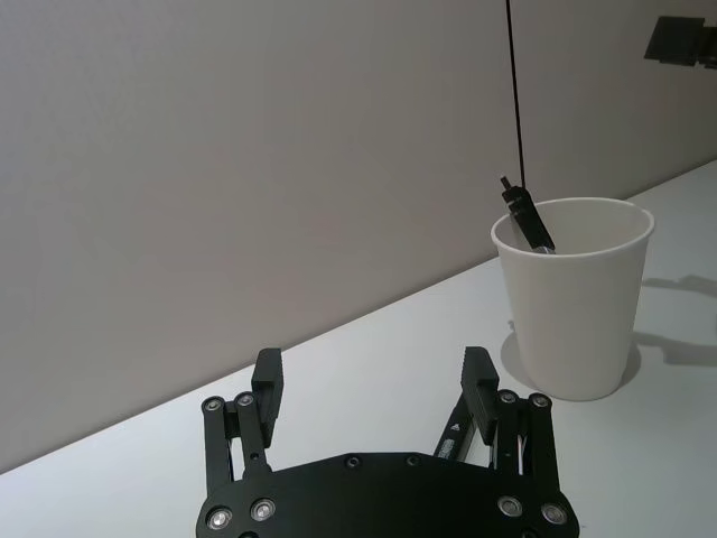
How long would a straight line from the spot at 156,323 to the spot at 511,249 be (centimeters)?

It comes to 29.2 centimeters.

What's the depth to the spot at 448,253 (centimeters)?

That's 47.6 centimeters.

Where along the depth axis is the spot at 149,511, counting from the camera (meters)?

About 0.292 meters from the camera.

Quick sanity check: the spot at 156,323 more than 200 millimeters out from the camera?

Yep

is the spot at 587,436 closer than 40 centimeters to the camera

Yep

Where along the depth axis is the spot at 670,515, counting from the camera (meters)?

Roughly 0.213 meters.

